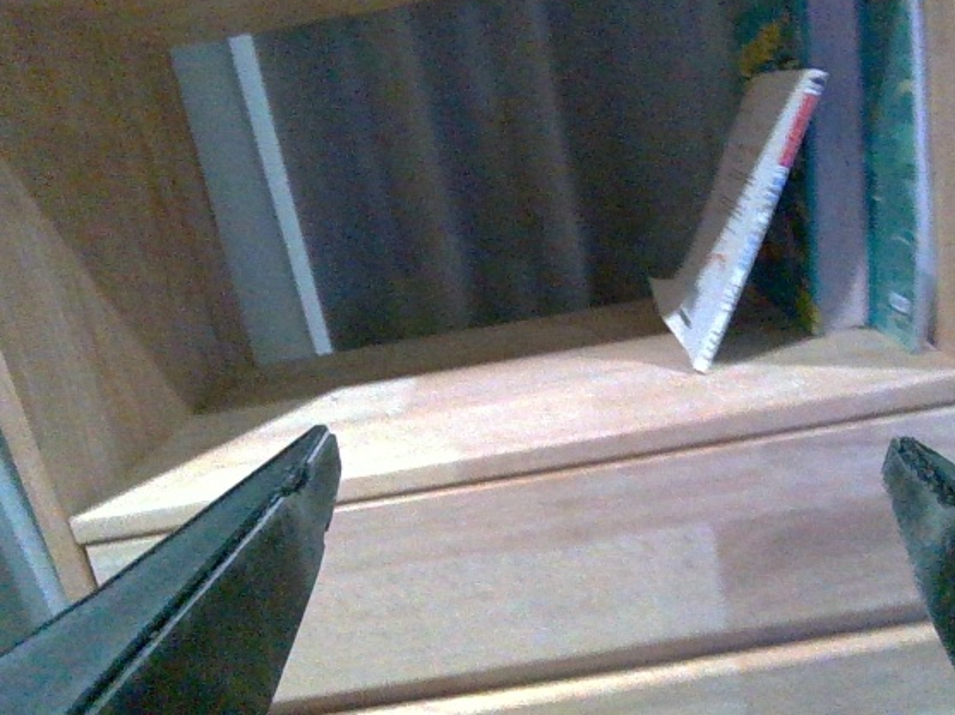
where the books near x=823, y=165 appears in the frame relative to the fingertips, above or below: Above.
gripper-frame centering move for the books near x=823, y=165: Right 179 mm / down 75 mm.
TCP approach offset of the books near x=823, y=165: 373 mm.
